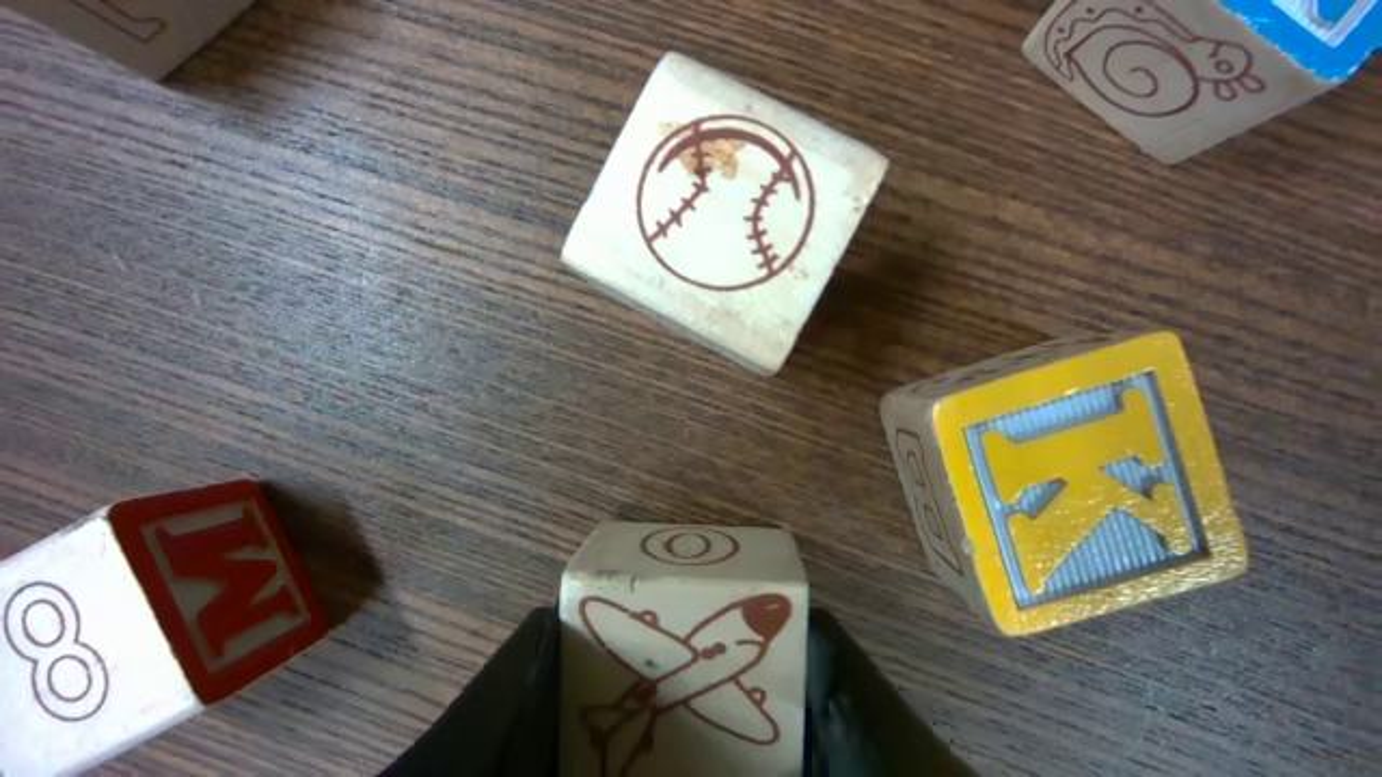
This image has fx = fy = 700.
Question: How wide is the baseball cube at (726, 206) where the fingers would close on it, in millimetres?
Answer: 30 mm

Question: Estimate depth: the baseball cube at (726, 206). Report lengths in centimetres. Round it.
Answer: 8 cm

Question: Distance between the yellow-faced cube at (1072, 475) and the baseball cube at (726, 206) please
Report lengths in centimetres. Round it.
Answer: 5 cm

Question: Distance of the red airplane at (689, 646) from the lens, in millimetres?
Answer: 83 mm

